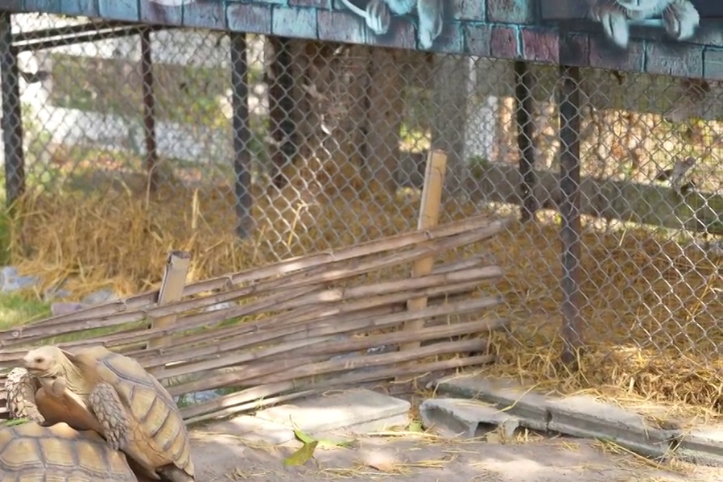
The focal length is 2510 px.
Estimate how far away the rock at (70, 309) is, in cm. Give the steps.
Edges: (50, 310), (84, 305)
Actual span ~ 20.8 cm
Span in pixels = sqrt((84 - 50)**2 + (310 - 305)**2) = 34 px
Distance from the camera = focal length * actual span / span in pixels = 2510 * 20.8 / 34 = 1535.5 cm
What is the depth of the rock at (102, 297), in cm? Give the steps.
Edges: (81, 301), (116, 293)
Actual span ~ 23.1 cm
Span in pixels = sqrt((116 - 81)**2 + (301 - 293)**2) = 36 px
Distance from the camera = focal length * actual span / span in pixels = 2510 * 23.1 / 36 = 1610.6 cm
